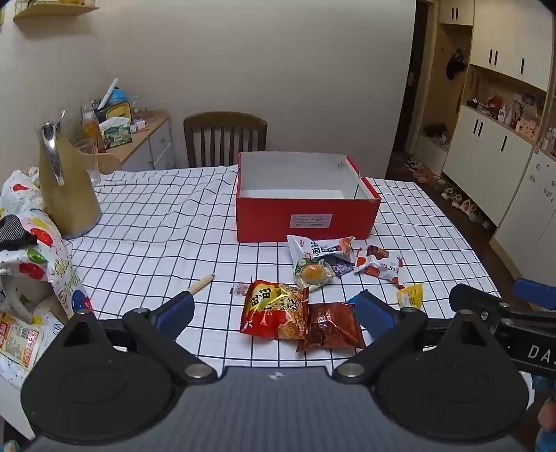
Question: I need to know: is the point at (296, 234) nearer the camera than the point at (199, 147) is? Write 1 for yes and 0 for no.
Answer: 1

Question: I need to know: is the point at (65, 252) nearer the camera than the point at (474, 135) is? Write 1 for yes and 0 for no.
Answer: 1

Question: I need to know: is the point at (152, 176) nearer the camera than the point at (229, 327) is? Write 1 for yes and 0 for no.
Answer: 0

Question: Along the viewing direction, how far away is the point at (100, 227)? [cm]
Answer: ~52.8 centimetres

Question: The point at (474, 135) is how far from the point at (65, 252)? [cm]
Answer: ~282.5 centimetres

